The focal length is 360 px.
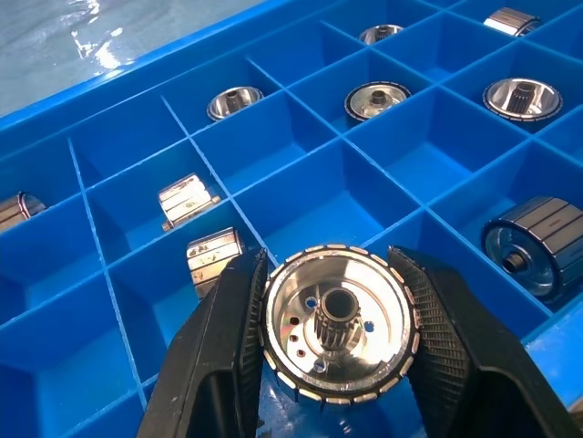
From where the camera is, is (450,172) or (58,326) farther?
(450,172)

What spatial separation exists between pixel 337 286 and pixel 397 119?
0.381ft

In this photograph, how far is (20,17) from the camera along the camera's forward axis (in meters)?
0.46

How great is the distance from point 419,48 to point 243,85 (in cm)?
11.2

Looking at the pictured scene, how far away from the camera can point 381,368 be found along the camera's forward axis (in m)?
0.08

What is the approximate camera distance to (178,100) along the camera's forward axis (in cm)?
21.4

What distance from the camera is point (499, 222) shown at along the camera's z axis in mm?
134

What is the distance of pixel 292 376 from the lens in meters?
0.08

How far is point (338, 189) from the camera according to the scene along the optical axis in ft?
0.60

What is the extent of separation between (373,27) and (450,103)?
0.09 meters

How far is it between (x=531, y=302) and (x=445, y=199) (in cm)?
4.7

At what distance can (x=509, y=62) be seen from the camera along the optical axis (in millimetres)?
191

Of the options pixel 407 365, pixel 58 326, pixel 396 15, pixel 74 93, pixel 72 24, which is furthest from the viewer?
pixel 72 24

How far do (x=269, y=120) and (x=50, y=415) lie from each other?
16.8cm

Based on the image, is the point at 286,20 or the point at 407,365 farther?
the point at 286,20

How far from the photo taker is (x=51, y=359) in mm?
152

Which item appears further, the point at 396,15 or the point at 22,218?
the point at 396,15

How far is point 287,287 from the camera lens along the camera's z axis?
9.0 centimetres

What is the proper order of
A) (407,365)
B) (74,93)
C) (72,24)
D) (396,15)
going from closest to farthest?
(407,365)
(74,93)
(396,15)
(72,24)

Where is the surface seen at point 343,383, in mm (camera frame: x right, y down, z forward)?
(12, 36, 77)

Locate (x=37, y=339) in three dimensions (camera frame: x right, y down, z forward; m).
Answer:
(-0.100, 0.049, 0.142)

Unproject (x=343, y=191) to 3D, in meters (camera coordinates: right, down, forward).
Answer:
(0.030, -0.014, 0.186)

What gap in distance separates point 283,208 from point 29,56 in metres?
0.39
